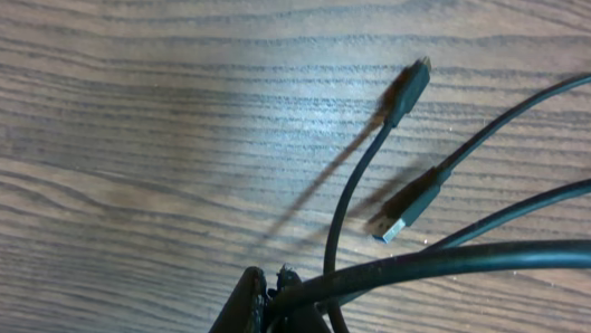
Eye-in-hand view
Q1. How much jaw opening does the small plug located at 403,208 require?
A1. 0.015 meters.

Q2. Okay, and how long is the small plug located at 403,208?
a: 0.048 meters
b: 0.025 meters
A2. a

